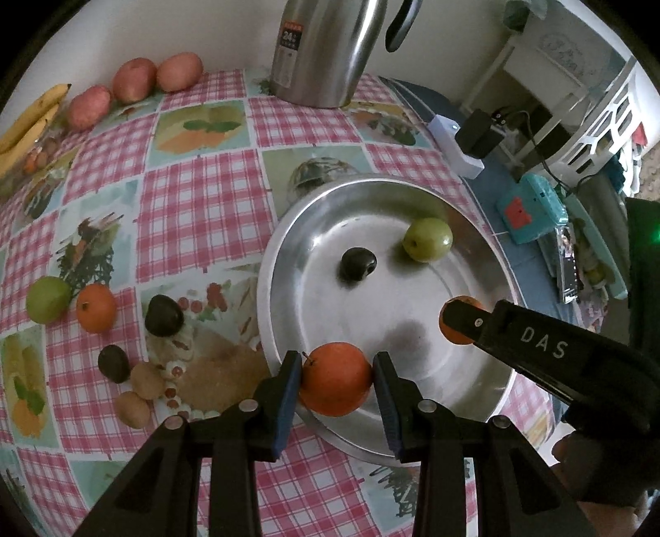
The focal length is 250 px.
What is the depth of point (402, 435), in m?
0.066
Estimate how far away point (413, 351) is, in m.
0.199
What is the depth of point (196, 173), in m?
0.201
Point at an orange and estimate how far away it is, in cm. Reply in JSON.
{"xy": [335, 379], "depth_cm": 11.4}
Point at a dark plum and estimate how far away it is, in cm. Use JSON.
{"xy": [358, 263], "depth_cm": 19.1}
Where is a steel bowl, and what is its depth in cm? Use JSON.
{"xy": [289, 248], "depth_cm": 17.3}
